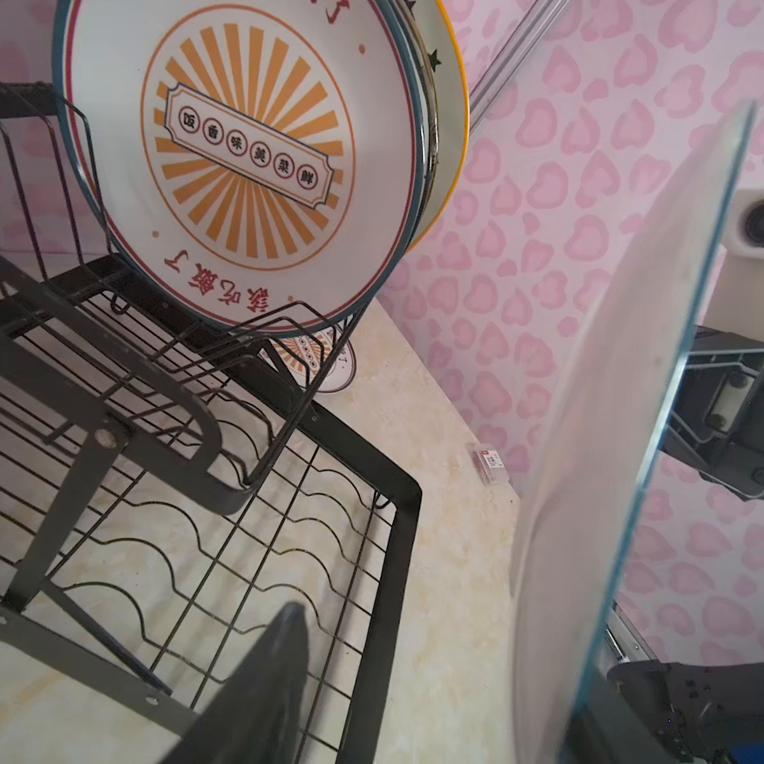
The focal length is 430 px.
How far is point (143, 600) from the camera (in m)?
0.323
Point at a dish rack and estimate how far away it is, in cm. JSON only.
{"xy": [91, 473], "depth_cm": 16.6}
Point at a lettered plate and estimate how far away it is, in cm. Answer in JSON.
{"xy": [253, 107], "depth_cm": 23.1}
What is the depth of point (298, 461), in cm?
48.7
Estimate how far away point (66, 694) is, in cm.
28.1
